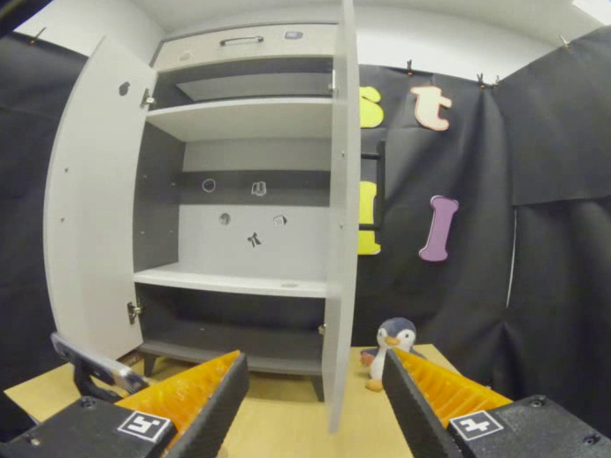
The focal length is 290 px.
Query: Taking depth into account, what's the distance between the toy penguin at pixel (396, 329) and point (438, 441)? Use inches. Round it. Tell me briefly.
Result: The toy penguin at pixel (396, 329) and point (438, 441) are 28 in apart.
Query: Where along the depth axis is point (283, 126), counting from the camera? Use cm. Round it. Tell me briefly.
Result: Point (283, 126) sits 73 cm from the camera.
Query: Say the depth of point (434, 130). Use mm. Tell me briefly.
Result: In this image, the depth of point (434, 130) is roughly 1052 mm.
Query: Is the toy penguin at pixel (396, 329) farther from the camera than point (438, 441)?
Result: Yes
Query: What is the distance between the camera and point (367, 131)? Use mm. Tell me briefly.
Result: The distance between the lens and point (367, 131) is 1077 mm.
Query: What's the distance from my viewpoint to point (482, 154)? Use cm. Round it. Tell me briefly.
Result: Along the camera's viewing axis, point (482, 154) is 104 cm out.
